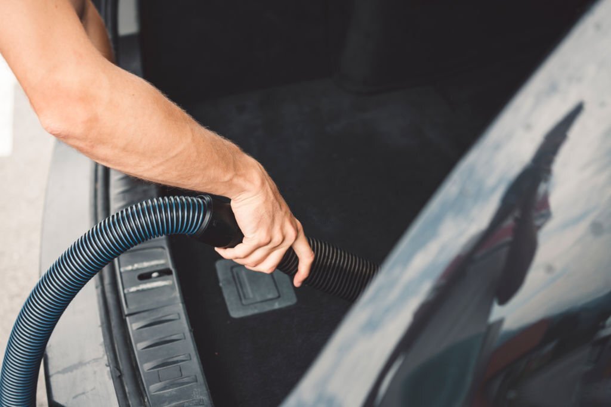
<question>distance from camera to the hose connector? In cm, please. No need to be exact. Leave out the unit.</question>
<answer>92</answer>
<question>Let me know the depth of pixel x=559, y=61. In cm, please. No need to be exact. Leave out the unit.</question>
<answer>78</answer>
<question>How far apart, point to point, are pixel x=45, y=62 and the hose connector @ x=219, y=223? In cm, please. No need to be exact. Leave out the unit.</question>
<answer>26</answer>
